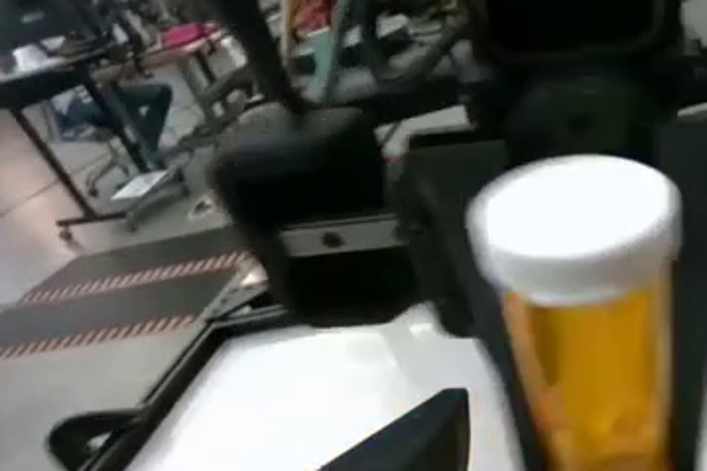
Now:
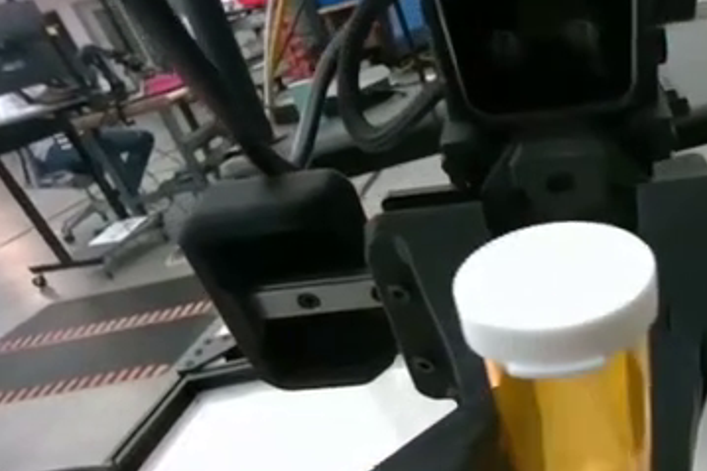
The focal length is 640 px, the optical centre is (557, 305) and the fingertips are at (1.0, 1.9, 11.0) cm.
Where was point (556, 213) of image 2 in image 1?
[577, 149]
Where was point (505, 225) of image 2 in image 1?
[527, 158]
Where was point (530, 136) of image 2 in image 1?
[552, 75]
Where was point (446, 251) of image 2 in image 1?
[468, 187]
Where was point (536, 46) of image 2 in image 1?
out of view
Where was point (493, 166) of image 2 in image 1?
[515, 106]
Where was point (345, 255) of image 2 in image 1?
[367, 195]
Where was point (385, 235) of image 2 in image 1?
[408, 173]
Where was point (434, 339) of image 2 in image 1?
[453, 278]
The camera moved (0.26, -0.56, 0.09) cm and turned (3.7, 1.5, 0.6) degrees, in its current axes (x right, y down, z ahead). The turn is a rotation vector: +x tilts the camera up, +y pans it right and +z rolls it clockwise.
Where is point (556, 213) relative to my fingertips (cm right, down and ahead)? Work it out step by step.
Same point in image 1: (577, 149)
Lens distortion: small
With the camera's turn undone = (577, 149) rotated by (-3.7, -1.5, -0.6) degrees = (559, 192)
Disparity in y = 192 - 213 = -21 px
Pixels from centre = 192 - 305 = -113 px
Depth = (focal length * move down - pixels from centre * move ahead) / disparity = (640 * (-0.56) - (-113) * 0.09) / (-21) = (-358.4 - (-10.17)) / (-21) = -348.23 / (-21) = 16.6 cm
Right of the camera = (x - centre x) * depth / focal length = (556 - 557) * 16.6 / 640 = 0.0 cm
Down from the camera = (y - centre y) * depth / focal length = (213 - 305) * 16.6 / 640 = -2.4 cm
Offset = (right, down, depth) - fingertips = (0.0, -2.4, 16.6) - (1.0, 1.9, 11.0) = (-1.0, -4.3, 5.6) cm
Between the fingers? no
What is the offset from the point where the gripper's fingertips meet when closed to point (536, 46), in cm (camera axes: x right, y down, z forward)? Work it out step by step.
Same point in image 1: out of view, so can't triangulate
Depth: about 15.2 cm
Right of the camera = (x - centre x) * depth / focal length = (536 - 557) * 15.2 / 640 = -0.5 cm
Down from the camera = (y - centre y) * depth / focal length = (46 - 305) * 15.2 / 640 = -6.2 cm
Offset = (right, down, depth) - fingertips = (-0.5, -6.2, 15.2) - (1.0, 1.9, 11.0) = (-1.5, -8.1, 4.2) cm
Between the fingers? no
